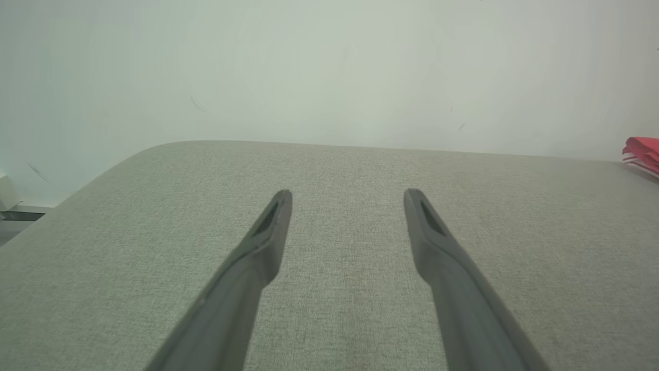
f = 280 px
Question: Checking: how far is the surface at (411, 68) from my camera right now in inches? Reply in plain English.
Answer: The surface at (411, 68) has a depth from the camera of 22.5 in.

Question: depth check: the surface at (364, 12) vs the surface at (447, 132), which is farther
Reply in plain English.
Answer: Between the surface at (364, 12) and the surface at (447, 132), the more distant from the lens is the surface at (447, 132).

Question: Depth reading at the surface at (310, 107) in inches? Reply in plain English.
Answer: The range from the camera to the surface at (310, 107) is 24.4 in.

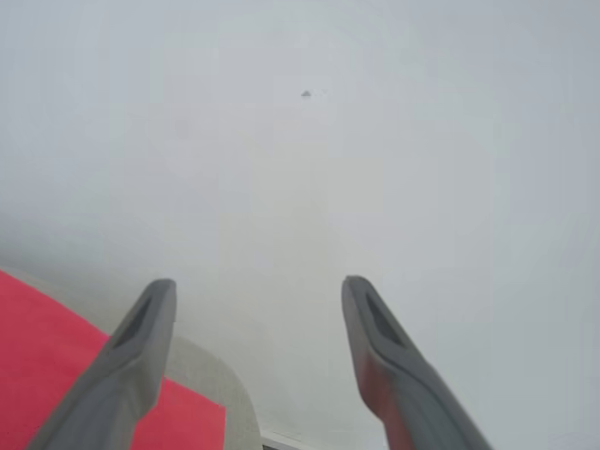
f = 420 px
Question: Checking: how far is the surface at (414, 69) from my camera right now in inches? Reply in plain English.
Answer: The surface at (414, 69) has a depth from the camera of 14.8 in.

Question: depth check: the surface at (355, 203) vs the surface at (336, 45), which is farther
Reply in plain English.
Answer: Between the surface at (355, 203) and the surface at (336, 45), the more distant from the lens is the surface at (355, 203).

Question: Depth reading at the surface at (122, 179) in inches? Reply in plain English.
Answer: The range from the camera to the surface at (122, 179) is 15.7 in.

